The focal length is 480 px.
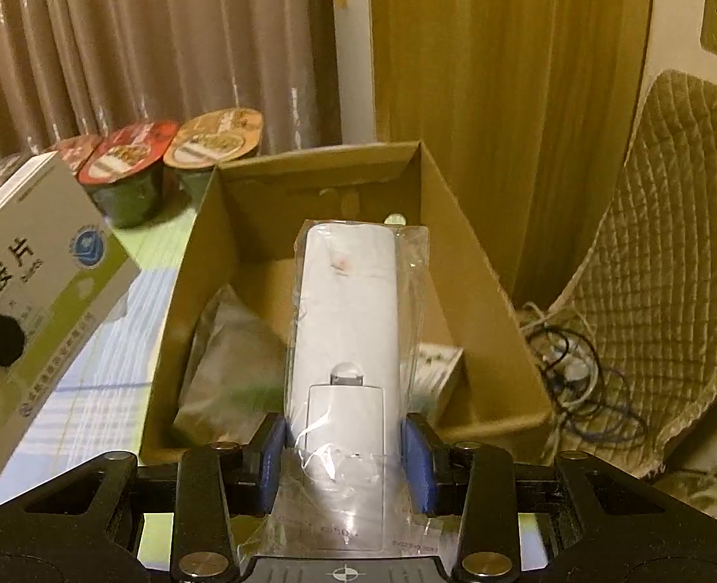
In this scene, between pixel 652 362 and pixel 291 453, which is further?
pixel 652 362

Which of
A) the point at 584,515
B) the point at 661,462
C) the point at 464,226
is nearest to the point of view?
the point at 584,515

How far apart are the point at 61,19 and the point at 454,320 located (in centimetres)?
154.1

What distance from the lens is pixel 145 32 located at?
1302 mm

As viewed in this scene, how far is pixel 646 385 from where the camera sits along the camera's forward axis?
2.298 ft

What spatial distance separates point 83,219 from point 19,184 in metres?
0.03

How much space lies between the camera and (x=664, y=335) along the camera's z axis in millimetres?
656

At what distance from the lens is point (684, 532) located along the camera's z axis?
5.5 cm

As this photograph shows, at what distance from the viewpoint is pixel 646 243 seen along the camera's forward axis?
706 mm

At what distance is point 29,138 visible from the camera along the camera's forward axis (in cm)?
137.7

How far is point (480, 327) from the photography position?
35.0 centimetres

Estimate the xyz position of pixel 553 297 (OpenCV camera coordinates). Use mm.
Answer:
(453, 11, 1069)

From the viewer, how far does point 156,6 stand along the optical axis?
4.171 feet

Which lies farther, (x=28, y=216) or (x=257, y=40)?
(x=257, y=40)

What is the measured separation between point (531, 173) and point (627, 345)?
359mm

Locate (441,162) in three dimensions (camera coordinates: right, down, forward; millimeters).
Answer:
(145, -227, 822)

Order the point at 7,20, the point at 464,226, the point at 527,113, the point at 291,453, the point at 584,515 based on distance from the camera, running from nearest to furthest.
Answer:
the point at 584,515 → the point at 291,453 → the point at 464,226 → the point at 527,113 → the point at 7,20

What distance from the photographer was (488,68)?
2.339 ft

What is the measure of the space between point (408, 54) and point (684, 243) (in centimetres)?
51.2

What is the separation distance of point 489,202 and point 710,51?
50.5cm

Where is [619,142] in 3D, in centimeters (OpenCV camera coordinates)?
(50.9, -29.5, 81.7)

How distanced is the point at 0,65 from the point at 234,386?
5.595 ft

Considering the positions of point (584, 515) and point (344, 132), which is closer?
point (584, 515)
